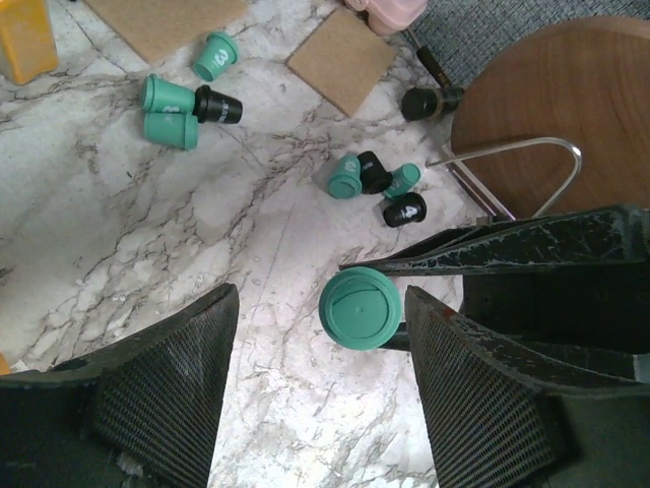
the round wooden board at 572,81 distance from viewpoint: 37.7 cm.
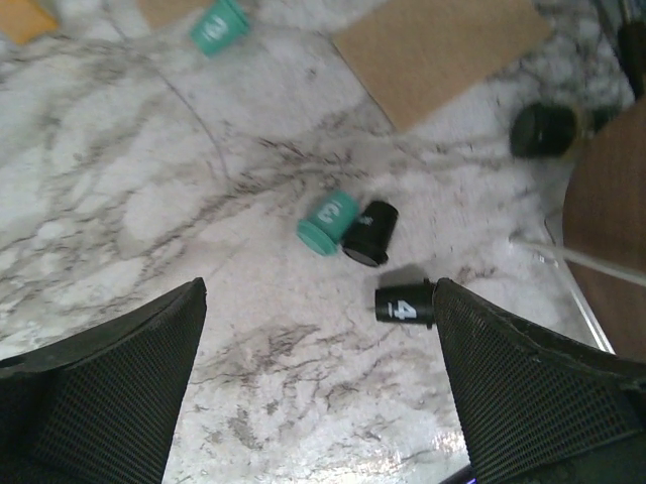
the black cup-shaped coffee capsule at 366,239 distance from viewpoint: 27.6 cm.
